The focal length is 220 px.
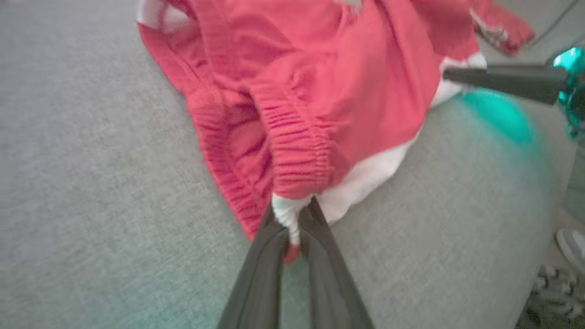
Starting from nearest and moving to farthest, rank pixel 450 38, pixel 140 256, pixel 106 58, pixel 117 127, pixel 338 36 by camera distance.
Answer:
pixel 140 256, pixel 117 127, pixel 106 58, pixel 338 36, pixel 450 38

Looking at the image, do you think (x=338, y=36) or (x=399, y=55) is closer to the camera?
(x=399, y=55)

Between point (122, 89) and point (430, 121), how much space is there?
0.212 m

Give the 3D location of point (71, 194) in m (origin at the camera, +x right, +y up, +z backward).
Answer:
(-0.098, -0.008, -0.096)

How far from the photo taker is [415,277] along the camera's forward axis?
0.376 ft

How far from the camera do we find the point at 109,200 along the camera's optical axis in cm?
9.8

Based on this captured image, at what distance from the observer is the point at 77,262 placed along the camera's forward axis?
0.277 feet

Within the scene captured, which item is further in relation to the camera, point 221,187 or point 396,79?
point 396,79

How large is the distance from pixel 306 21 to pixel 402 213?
16.3 centimetres

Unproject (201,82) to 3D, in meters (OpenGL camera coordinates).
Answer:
(-0.055, 0.056, -0.134)

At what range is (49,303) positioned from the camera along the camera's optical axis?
3.01 inches

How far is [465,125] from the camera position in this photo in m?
0.181

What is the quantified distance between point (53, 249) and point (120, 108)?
7.7 centimetres

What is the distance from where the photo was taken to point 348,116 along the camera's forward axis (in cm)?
10.7

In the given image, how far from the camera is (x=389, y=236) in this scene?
12.0cm

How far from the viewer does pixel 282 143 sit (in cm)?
8.7

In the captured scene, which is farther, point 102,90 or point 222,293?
point 102,90

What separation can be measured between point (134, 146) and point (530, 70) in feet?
0.853

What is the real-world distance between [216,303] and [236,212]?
0.038 m

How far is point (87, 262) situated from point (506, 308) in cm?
21.4

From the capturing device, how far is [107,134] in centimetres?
11.3

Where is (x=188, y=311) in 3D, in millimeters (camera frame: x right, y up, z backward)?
(-40, -53, -86)

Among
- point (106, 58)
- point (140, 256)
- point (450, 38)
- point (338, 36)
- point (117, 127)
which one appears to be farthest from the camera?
point (450, 38)
